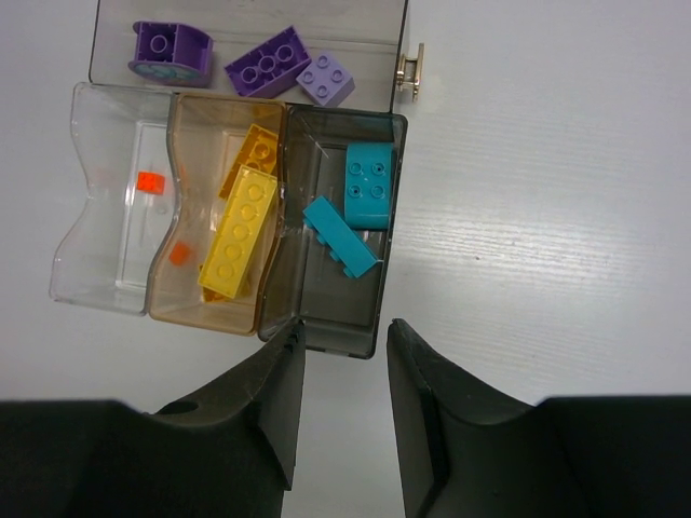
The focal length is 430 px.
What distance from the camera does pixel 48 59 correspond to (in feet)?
1.226

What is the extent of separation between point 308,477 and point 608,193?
32.0 centimetres

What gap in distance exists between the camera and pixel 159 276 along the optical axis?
0.294 metres

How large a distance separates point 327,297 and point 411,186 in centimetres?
11.0

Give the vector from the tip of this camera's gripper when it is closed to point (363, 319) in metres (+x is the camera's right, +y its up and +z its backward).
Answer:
(0.012, -0.023, -0.187)

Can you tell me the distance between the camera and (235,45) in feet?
1.146

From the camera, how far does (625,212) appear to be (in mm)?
309

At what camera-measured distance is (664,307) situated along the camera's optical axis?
0.305 m

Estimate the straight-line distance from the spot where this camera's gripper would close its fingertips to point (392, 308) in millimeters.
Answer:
188

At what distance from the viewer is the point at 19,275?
379 mm

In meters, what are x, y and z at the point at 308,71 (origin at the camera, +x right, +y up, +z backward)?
(-0.032, 0.143, -0.317)

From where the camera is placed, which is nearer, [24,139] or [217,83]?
[217,83]

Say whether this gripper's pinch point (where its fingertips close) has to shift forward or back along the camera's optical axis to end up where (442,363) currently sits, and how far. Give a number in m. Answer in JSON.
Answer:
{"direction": "back", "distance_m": 0.048}

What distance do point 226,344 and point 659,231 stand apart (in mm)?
344

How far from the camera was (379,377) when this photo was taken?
0.334 metres

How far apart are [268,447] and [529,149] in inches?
12.02

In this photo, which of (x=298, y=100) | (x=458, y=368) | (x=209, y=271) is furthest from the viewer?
(x=298, y=100)

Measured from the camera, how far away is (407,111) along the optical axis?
1.087 ft

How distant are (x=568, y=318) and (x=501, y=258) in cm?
6.6

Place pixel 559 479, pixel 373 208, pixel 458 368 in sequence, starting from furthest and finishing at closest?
pixel 373 208
pixel 458 368
pixel 559 479

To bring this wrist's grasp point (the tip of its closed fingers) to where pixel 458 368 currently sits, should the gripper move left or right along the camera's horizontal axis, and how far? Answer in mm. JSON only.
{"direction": "right", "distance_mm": 26}

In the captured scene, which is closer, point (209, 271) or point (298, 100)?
point (209, 271)

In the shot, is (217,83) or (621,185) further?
(217,83)

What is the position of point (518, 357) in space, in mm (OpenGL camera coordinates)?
(127, -72, -319)

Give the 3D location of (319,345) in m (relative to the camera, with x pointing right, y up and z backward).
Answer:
(-0.021, -0.055, -0.279)

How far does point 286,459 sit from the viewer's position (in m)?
0.108

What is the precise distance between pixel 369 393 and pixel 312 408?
4.8 cm
